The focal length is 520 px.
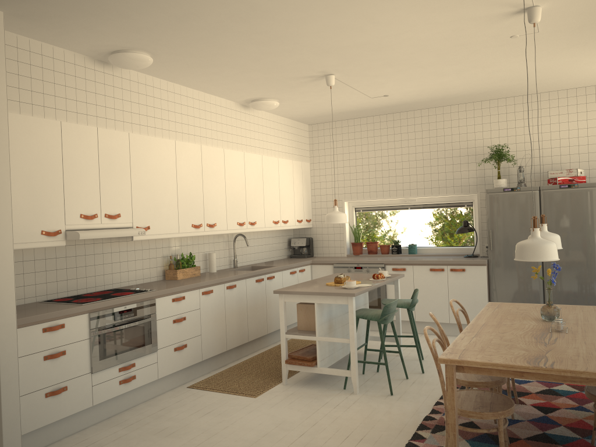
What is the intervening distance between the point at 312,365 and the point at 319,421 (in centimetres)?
72

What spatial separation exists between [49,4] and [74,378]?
2.54 m

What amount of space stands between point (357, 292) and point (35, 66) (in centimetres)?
303

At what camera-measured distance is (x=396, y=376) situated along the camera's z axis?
4.79m

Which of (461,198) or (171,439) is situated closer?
(171,439)

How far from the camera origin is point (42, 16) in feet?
11.1

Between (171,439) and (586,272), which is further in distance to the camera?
(586,272)

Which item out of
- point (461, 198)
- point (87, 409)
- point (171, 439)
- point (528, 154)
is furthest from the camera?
point (461, 198)

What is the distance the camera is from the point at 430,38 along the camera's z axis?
13.5ft

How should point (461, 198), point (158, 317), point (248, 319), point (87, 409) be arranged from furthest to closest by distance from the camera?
point (461, 198)
point (248, 319)
point (158, 317)
point (87, 409)

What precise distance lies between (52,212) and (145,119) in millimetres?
1315

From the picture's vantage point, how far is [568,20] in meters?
3.86

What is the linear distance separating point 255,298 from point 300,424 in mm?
2207

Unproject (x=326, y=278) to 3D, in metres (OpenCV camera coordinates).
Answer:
(0.30, 0.62, 5.43)

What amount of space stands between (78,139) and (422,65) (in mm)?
3122

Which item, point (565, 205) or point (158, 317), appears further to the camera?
point (565, 205)

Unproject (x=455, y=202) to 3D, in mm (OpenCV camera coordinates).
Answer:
(2096, -232, 6872)

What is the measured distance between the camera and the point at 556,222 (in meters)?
5.70

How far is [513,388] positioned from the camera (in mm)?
3935

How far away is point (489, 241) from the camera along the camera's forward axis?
604 centimetres

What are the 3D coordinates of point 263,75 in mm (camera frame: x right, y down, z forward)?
(-334, -1391, 4974)

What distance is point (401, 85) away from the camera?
5.57m

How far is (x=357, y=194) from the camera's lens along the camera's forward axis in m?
7.35
